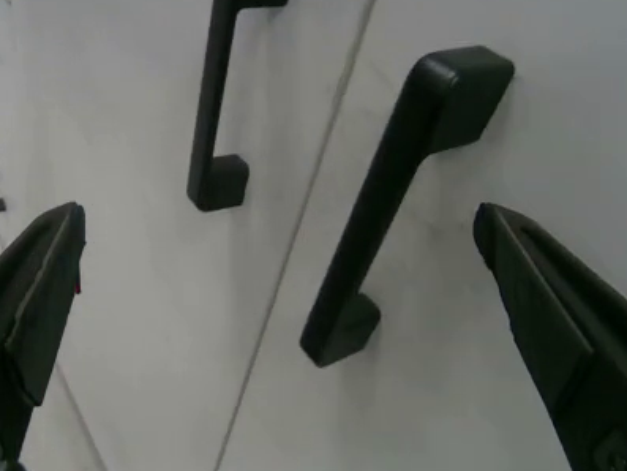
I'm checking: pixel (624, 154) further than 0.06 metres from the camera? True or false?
true

